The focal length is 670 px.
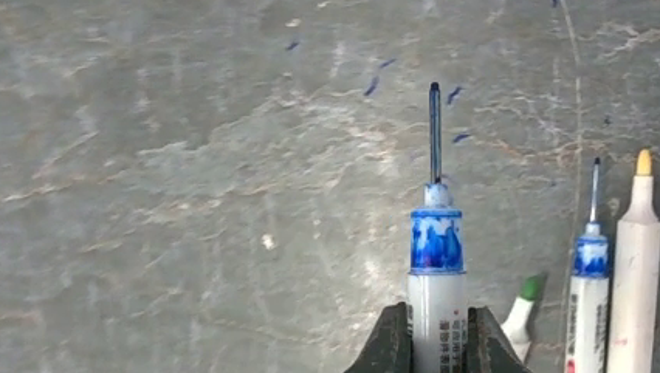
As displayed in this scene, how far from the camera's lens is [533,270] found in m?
0.202

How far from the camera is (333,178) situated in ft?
0.756

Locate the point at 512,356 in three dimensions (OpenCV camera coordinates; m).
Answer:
(0.030, 0.028, 0.105)

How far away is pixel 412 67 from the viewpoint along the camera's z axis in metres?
0.217

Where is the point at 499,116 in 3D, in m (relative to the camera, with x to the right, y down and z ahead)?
(0.053, -0.022, 0.205)

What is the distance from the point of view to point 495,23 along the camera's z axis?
0.205 metres

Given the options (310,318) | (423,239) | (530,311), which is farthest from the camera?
(310,318)

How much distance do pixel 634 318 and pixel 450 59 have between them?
97 millimetres

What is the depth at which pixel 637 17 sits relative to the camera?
7.32 inches

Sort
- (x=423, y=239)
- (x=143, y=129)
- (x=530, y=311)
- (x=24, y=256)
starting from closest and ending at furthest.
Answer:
(x=423, y=239)
(x=530, y=311)
(x=143, y=129)
(x=24, y=256)

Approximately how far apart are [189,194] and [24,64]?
0.087 m

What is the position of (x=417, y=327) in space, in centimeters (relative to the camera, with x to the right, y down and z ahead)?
(1.6, 2.5, 11.6)

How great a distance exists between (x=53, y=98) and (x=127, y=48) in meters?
0.039

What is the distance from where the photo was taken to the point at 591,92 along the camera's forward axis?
7.58 inches

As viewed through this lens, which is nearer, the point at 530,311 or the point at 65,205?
the point at 530,311

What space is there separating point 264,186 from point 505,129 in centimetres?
8.7

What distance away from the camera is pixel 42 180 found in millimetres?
285

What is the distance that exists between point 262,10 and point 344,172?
0.203 feet

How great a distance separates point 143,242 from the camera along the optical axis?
0.872 feet

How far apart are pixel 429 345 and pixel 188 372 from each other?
0.168 meters

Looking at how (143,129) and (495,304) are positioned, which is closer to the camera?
(495,304)

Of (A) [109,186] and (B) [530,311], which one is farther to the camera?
(A) [109,186]

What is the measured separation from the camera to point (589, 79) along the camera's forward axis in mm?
193
